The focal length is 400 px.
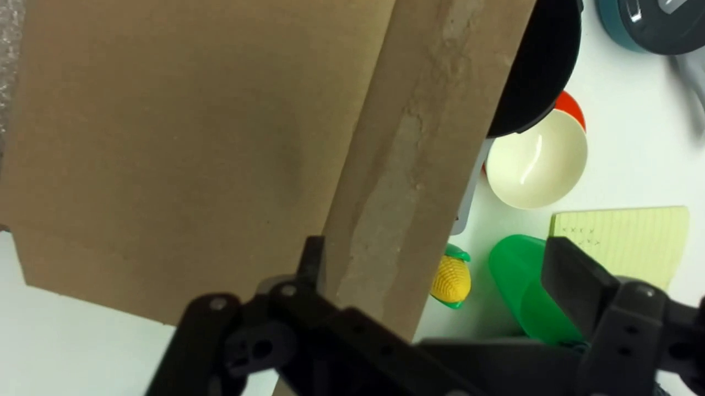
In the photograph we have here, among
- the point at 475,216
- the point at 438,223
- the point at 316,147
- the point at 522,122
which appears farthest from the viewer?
the point at 475,216

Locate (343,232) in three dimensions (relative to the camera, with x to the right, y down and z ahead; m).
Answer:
(-0.005, 0.016, 0.194)

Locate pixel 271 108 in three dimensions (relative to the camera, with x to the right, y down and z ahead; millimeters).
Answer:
(-39, -43, 191)

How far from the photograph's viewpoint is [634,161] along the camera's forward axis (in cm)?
37.1

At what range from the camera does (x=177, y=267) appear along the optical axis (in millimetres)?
207

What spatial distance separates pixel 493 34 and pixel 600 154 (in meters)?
0.269

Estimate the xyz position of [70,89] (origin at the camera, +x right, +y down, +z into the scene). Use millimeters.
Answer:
(-133, -52, 190)

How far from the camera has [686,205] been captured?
392 millimetres

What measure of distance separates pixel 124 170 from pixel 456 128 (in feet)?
0.516

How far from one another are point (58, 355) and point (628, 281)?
1.396ft

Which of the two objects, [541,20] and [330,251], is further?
[541,20]

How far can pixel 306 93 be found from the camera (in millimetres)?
189

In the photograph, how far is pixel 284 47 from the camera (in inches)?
7.33

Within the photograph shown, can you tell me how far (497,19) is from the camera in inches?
6.08

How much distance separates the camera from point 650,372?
0.254 feet

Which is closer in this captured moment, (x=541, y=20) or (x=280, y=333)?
(x=280, y=333)

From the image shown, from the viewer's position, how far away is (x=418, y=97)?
171mm

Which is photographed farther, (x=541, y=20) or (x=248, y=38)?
(x=541, y=20)

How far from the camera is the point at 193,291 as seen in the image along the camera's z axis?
8.26 inches

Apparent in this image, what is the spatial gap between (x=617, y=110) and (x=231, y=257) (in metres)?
0.345

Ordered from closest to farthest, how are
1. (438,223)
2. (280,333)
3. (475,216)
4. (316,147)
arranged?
1. (280,333)
2. (438,223)
3. (316,147)
4. (475,216)

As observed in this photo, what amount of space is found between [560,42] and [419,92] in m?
0.155

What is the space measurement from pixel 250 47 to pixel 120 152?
0.081m
